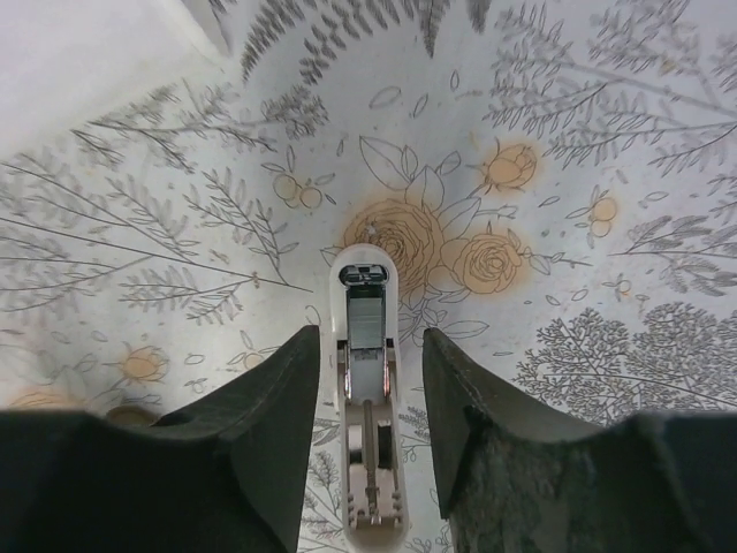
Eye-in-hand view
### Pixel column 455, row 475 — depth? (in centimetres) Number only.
9.1

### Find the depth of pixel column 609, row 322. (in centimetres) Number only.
20.0

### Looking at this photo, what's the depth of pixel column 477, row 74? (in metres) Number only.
0.164

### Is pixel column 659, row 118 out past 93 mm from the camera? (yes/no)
yes

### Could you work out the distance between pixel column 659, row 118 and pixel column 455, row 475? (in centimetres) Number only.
16.2

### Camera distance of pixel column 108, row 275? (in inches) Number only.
7.0

